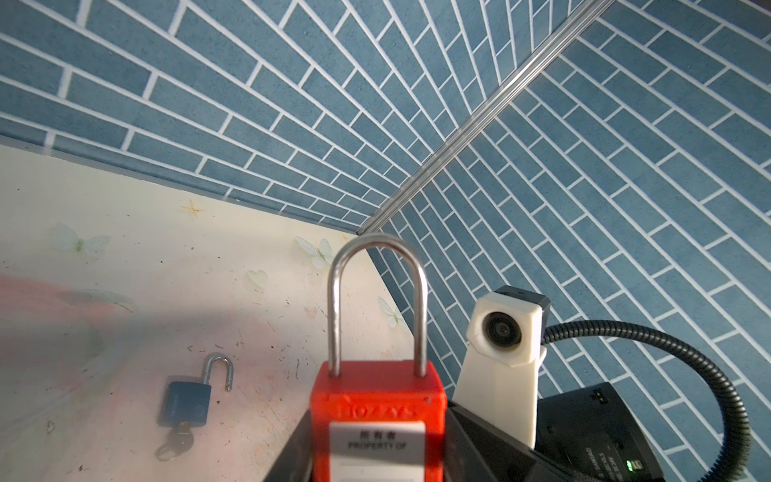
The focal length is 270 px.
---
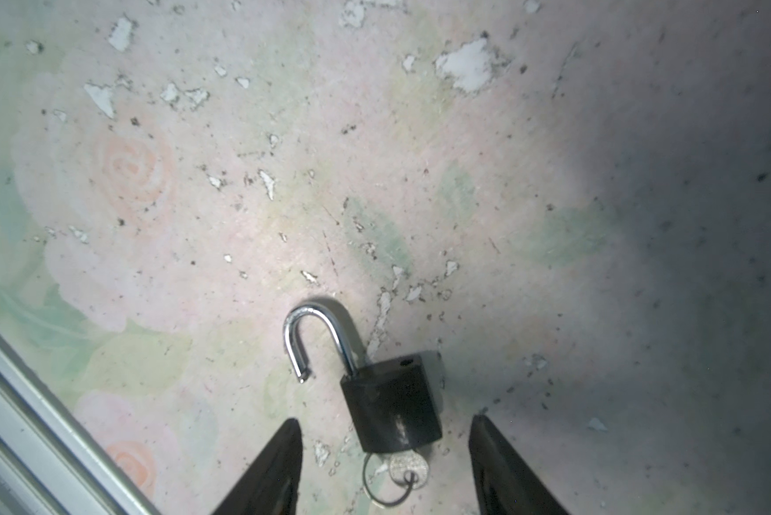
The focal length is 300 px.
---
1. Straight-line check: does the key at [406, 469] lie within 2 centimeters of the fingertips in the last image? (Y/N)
N.
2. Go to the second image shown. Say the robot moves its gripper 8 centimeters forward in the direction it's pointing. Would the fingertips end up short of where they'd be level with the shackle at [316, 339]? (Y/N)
N.
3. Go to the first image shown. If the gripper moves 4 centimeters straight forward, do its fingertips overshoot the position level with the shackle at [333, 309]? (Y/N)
Y.
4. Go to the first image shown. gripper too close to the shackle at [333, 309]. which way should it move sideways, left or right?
Right.
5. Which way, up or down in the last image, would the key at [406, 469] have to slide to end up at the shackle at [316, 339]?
Up.
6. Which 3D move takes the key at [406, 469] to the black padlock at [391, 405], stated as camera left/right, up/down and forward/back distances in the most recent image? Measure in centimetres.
0.7 centimeters to the left / 3.3 centimeters up / 1.7 centimeters back.
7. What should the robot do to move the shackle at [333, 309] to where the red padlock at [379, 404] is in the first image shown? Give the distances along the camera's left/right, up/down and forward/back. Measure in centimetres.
1.6 centimeters to the right / 2.2 centimeters down / 1.8 centimeters back.
